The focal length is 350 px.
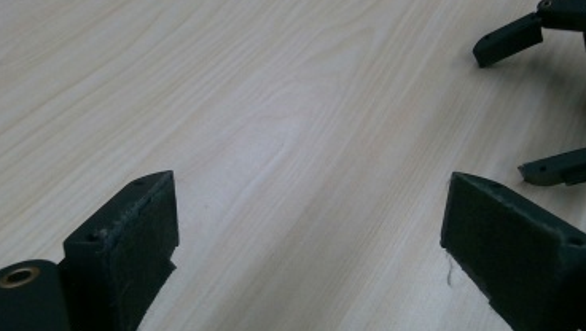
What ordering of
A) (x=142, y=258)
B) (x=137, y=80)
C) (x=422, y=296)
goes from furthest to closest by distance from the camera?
(x=137, y=80) > (x=422, y=296) > (x=142, y=258)

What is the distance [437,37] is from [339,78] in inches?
3.70

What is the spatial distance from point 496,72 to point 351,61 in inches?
4.30

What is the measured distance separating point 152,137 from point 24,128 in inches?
3.11

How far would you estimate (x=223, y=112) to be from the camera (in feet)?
0.733

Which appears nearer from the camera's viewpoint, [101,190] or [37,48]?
[101,190]

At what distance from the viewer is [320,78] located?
0.245 meters

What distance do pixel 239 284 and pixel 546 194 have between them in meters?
0.191

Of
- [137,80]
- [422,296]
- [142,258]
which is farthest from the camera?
[137,80]

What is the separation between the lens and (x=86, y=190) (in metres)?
0.191

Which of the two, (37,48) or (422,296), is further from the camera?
(37,48)

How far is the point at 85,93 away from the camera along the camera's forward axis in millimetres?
221

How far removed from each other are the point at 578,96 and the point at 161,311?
310mm

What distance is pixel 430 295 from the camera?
0.181m

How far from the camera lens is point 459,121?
23.8cm

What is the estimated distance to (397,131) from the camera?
0.753 ft

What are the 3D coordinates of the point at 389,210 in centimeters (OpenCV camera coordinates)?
(5.6, 2.6, 20.2)

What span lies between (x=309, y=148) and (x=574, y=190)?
165 mm

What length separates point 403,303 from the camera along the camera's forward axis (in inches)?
7.02

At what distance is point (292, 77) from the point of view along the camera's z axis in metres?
0.243

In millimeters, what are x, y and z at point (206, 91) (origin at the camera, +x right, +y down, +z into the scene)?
(-58, -50, 230)

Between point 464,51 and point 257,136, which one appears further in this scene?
point 464,51

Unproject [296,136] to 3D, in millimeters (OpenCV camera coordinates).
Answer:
(2, -19, 221)
